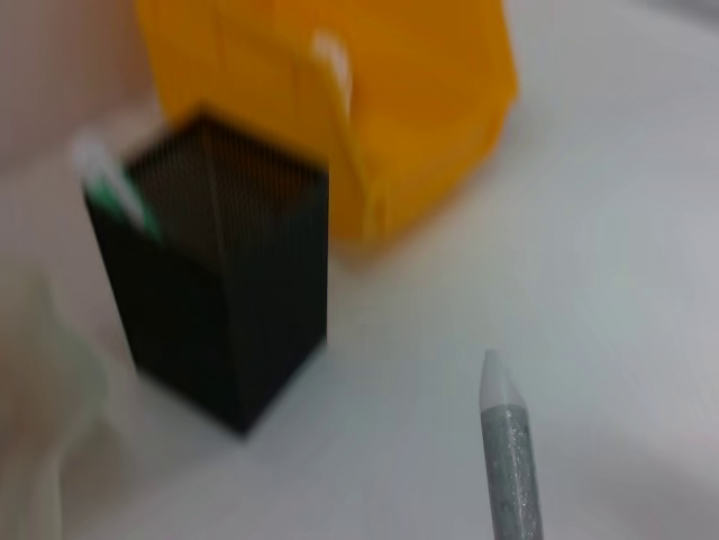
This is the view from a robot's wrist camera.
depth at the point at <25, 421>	32 centimetres
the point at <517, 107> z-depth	52 centimetres
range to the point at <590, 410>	34 centimetres
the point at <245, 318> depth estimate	27 centimetres
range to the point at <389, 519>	30 centimetres
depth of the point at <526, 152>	48 centimetres
